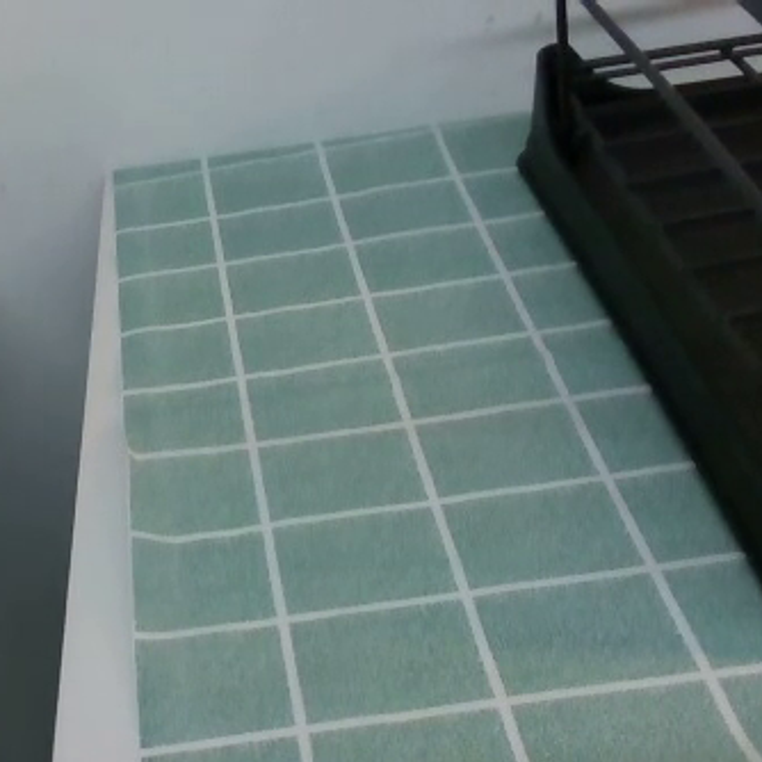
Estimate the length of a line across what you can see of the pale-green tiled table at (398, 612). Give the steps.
Actual span ≈ 17.3 cm
Endpoints: (136, 625), (760, 595)
Span in pixels = √((760 - 136)² + (625 - 595)²) = 625 px
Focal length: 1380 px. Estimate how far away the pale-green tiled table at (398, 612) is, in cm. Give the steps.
Distance = focal length · actual span / span in pixels = 1380 · 17.3 / 625 = 38.2 cm
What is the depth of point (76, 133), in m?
0.653
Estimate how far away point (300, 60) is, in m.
0.634
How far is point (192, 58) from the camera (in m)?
0.632
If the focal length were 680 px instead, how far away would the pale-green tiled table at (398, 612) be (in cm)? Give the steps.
Distance = focal length · actual span / span in pixels = 680 · 17.3 / 625 = 18.8 cm
